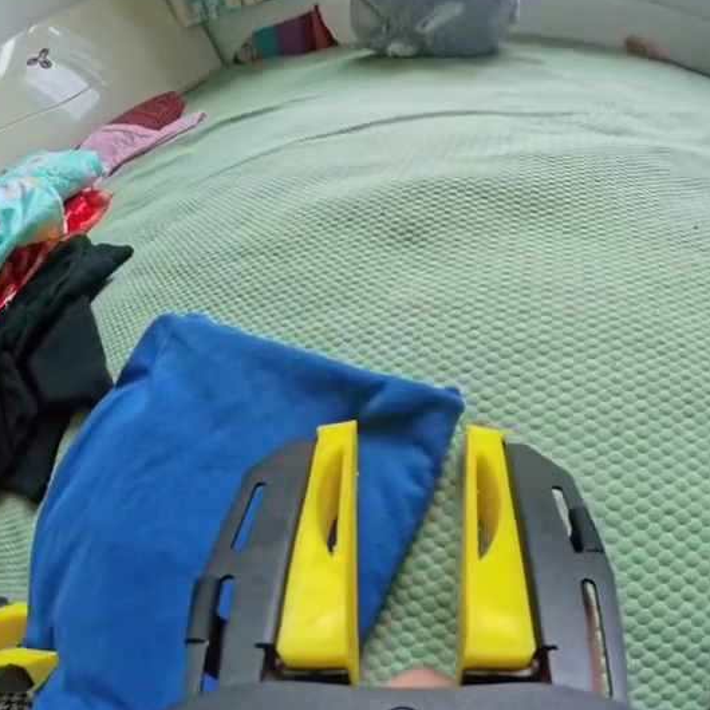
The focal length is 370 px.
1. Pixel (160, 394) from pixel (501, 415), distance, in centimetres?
20.1 centimetres
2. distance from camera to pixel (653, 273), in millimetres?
190 millimetres
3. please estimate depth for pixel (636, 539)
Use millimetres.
109 millimetres
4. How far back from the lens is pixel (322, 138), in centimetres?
44.8 centimetres
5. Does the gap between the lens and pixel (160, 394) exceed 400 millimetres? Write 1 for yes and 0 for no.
0
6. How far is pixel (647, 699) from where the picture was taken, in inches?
2.7 inches
